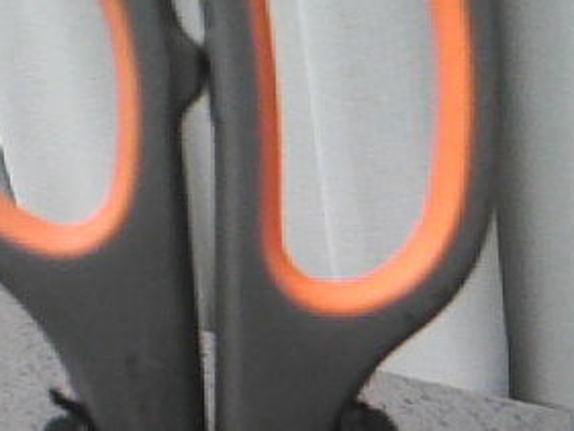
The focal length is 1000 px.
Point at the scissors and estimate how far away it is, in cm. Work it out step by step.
Pixel: (103, 280)
Edges: (20, 300), (489, 22)
Size in pixels = √((489 - 20)² + (300 - 22)²) = 545 px
Real size ≈ 6.1 cm
Depth = focal length · real size / size in pixels = 1000 · 6.1 / 545 = 11.2 cm
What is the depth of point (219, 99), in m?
0.11
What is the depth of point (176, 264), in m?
0.11
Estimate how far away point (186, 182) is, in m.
0.11
